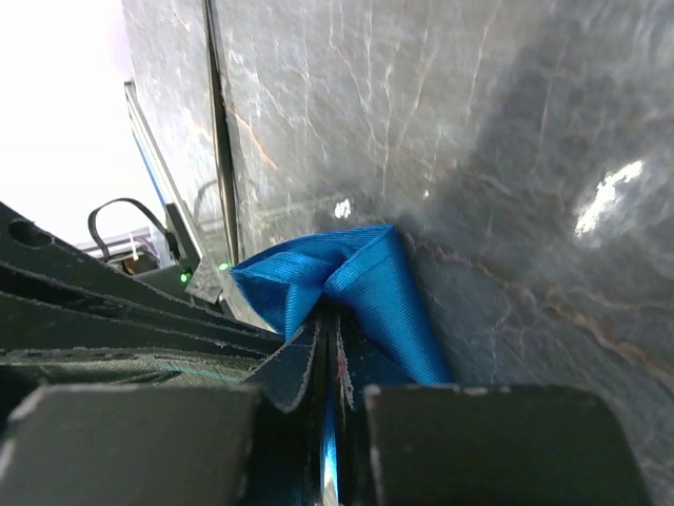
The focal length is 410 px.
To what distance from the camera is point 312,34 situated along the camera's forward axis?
0.128 metres

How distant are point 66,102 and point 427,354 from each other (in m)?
0.604

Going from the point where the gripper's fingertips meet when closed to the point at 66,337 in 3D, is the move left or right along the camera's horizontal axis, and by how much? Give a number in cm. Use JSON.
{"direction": "left", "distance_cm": 5.9}

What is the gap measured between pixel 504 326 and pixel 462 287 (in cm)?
1.4

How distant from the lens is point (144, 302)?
11.0 cm

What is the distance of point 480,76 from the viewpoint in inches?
3.20

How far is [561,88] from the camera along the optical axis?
6.9 centimetres

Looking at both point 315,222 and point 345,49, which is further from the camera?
point 315,222

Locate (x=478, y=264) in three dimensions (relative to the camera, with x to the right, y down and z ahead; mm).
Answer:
(33, 2, 95)

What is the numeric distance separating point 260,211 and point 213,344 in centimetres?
11.1

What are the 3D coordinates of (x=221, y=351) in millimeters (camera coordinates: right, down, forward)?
(-31, 27, 113)

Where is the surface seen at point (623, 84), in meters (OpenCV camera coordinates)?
(0.043, -0.025, 0.061)

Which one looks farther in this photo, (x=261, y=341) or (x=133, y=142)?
(x=133, y=142)

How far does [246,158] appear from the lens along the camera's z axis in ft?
0.692

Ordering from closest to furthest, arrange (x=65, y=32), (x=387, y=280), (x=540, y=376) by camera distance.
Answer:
(x=540, y=376), (x=387, y=280), (x=65, y=32)

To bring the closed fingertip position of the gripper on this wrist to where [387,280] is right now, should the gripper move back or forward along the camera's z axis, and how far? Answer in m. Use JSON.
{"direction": "back", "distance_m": 0.038}

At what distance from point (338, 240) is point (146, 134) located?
0.444m

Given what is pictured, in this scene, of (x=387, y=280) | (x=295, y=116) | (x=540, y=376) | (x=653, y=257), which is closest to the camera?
(x=653, y=257)

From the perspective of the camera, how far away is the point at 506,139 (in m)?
0.080

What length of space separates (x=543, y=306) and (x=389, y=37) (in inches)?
2.83

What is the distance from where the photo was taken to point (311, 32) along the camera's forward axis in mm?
129

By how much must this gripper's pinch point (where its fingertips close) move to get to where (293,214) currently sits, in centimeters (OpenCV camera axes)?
(-1.6, -3.8, 3.1)

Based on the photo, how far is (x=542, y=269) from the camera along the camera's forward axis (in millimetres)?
81

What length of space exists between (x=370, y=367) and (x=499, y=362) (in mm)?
34

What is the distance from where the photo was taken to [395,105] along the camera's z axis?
105 millimetres

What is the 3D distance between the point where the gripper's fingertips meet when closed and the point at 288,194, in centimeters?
5.8

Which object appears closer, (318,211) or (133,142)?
(318,211)
